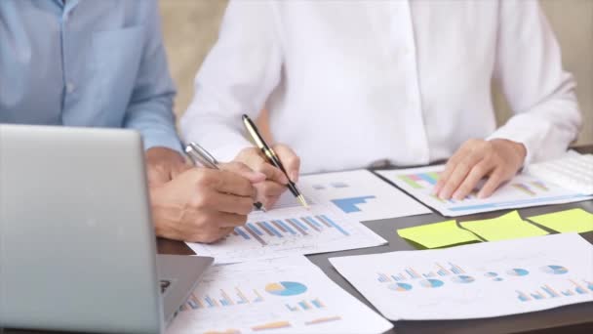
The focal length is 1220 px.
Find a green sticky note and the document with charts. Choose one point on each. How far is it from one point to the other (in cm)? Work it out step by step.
Green sticky note: pixel (503, 228), depth ≈ 130.1 cm
Document with charts: pixel (472, 204), depth ≈ 139.1 cm
Difference in the image plane ≈ 3.0 cm
Depth difference = 139.1 - 130.1 = 9.0 cm
Straight-line distance = sqrt(difference in the image plane^2 + depth difference^2) = sqrt(3.0^2 + 9.0^2) = 9.5 cm
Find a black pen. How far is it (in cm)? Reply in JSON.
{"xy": [271, 156], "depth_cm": 137.7}
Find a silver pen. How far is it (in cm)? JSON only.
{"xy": [207, 161], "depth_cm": 133.8}
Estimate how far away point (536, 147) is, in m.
1.57
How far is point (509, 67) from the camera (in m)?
1.78
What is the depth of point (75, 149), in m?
1.00
